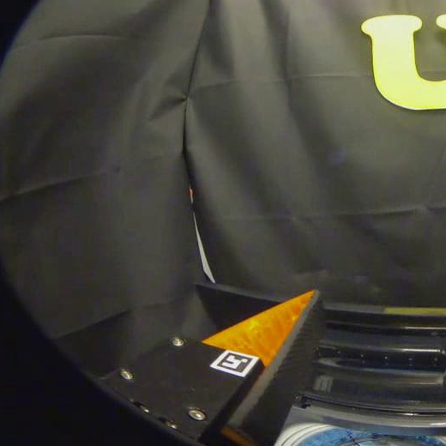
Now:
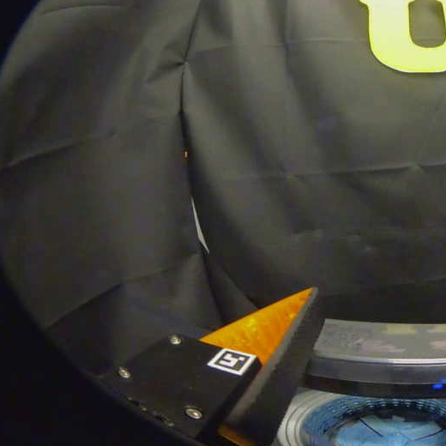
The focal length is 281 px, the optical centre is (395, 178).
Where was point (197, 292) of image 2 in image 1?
[203, 323]
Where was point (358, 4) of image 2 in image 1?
[361, 35]
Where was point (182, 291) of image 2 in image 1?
[189, 323]
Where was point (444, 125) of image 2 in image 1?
out of view
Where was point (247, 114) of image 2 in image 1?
[250, 154]
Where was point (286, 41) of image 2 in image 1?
[288, 77]
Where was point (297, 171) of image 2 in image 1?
[302, 212]
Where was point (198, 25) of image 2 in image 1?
[199, 58]
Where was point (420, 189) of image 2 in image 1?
[428, 230]
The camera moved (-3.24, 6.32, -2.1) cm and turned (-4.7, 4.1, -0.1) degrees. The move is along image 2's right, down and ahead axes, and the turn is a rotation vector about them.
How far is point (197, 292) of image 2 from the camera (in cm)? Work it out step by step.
Match in image 1: (203, 323)
Lens distortion: too large to triangulate
Estimated depth ~ 51.4 cm
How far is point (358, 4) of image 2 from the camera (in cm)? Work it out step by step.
Match in image 1: (361, 35)
Lens distortion: too large to triangulate
Estimated depth ~ 65.5 cm
